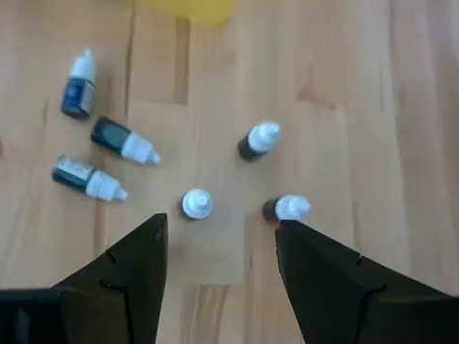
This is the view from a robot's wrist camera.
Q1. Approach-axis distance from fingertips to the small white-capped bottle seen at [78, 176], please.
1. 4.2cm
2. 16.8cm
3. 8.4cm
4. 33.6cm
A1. 3.

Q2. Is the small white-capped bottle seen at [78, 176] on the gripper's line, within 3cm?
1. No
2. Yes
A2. 1.

